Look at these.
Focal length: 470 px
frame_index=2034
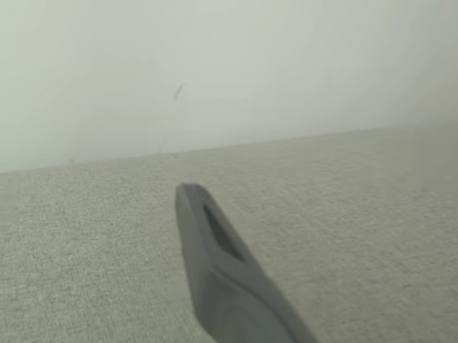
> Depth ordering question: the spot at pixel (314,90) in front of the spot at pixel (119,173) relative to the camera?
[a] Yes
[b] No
[b] No
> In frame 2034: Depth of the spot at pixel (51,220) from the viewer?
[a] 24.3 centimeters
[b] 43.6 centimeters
[a] 24.3 centimeters
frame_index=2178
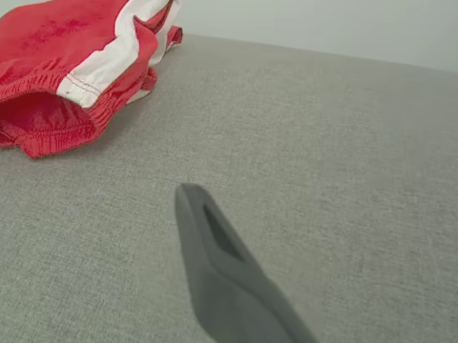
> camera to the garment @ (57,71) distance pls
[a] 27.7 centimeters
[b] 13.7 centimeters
[a] 27.7 centimeters
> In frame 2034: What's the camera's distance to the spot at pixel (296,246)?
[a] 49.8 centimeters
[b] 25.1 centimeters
[b] 25.1 centimeters
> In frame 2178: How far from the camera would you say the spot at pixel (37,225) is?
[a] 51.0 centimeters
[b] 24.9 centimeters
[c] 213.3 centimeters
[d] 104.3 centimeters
[b] 24.9 centimeters
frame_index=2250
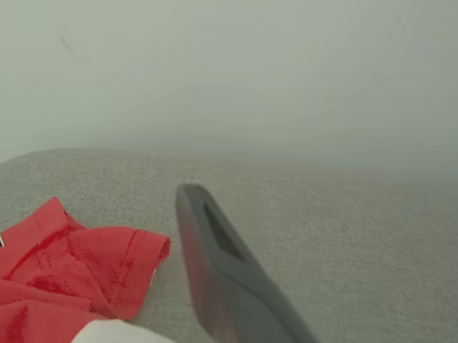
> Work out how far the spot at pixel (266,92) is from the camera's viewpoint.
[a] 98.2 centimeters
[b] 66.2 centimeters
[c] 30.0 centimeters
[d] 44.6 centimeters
[d] 44.6 centimeters
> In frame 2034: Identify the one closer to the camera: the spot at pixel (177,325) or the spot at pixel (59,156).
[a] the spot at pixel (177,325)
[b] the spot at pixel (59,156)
[a] the spot at pixel (177,325)
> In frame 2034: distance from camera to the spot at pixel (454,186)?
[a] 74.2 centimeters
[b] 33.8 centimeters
[b] 33.8 centimeters
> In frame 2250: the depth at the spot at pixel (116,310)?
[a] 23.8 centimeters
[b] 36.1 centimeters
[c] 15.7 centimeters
[a] 23.8 centimeters
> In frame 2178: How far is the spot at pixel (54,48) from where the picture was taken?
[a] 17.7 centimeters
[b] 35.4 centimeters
[b] 35.4 centimeters
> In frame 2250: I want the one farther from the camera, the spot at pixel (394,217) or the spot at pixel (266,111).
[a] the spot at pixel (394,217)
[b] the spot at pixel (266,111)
[b] the spot at pixel (266,111)
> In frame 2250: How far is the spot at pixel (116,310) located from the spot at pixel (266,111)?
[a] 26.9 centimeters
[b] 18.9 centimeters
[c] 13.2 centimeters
[a] 26.9 centimeters
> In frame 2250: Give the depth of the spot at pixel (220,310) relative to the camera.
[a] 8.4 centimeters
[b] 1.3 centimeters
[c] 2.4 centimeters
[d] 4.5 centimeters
[a] 8.4 centimeters
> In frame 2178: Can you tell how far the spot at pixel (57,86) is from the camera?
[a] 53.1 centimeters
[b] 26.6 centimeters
[b] 26.6 centimeters
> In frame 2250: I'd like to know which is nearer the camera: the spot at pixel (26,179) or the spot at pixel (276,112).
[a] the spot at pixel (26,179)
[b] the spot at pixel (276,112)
[a] the spot at pixel (26,179)
